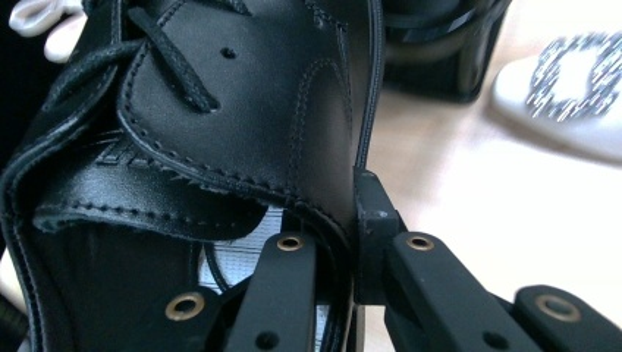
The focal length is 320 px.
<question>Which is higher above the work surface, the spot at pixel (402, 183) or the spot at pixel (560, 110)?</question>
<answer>spot at pixel (560, 110)</answer>
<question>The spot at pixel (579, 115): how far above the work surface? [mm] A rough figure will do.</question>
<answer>38</answer>
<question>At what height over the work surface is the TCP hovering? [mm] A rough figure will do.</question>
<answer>156</answer>
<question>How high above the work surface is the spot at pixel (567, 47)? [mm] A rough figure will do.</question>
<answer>36</answer>
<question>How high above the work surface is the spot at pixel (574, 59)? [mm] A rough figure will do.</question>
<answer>39</answer>
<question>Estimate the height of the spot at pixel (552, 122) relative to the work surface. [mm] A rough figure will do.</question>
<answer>28</answer>
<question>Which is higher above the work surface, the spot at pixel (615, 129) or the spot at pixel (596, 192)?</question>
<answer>spot at pixel (615, 129)</answer>
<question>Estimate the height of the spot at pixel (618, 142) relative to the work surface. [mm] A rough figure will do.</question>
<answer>23</answer>
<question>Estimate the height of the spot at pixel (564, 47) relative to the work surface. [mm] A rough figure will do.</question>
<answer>36</answer>
